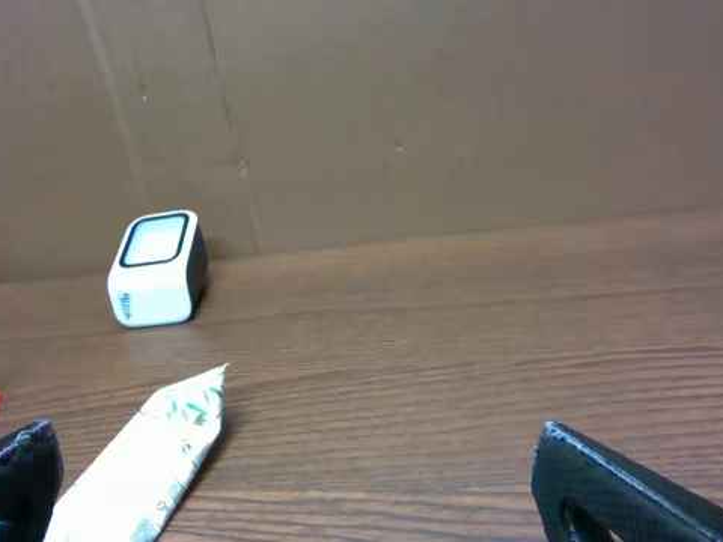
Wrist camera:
- How far are the pincers' tips from the pale green packet at (x=115, y=506)? Reply in plain English.
- It measures 0.234 m.
